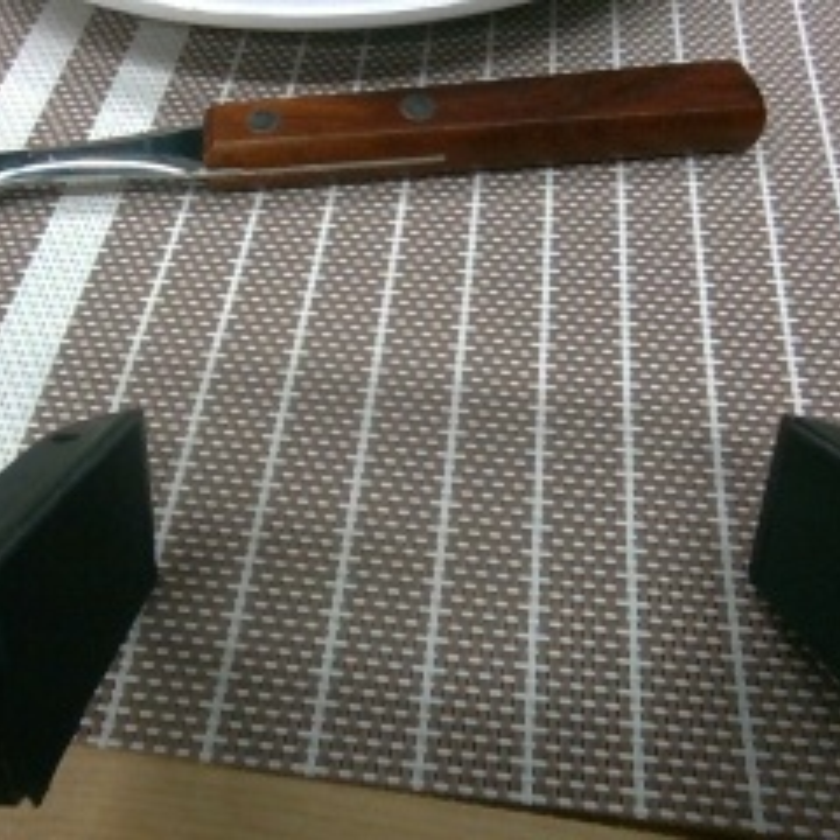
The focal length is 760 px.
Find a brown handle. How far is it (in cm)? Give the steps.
Pixel: (642, 113)
Endpoints: (203, 148), (761, 102)
Size in the image = sqrt((761 - 203)^2 + (148 - 102)^2) = 560 px
Actual size: about 9.7 cm
Distance from the camera = focal length * actual size / size in the image = 760 * 9.7 / 560 = 13.2 cm
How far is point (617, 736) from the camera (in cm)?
9.2
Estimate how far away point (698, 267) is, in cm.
12.6
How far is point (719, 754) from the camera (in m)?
0.091
